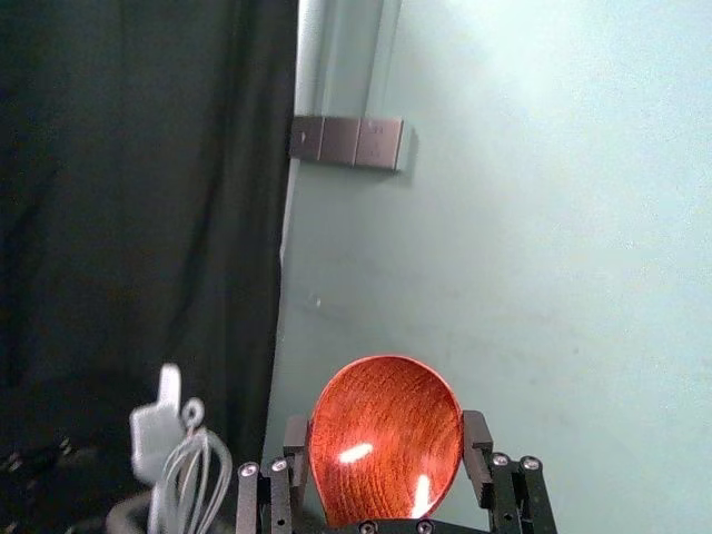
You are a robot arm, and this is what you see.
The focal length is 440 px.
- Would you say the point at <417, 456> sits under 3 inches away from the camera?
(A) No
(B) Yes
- A
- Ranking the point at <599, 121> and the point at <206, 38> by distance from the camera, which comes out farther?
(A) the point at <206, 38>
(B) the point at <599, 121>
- A
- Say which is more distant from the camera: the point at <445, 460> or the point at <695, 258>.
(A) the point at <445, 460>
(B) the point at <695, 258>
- B
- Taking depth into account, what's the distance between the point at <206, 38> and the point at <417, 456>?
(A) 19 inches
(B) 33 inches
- B
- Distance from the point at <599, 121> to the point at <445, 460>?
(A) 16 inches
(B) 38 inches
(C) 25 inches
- C
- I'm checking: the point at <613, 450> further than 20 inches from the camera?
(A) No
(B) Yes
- B
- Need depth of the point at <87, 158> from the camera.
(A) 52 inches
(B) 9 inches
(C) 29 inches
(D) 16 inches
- C
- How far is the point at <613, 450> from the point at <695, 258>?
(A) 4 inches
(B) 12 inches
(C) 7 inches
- B
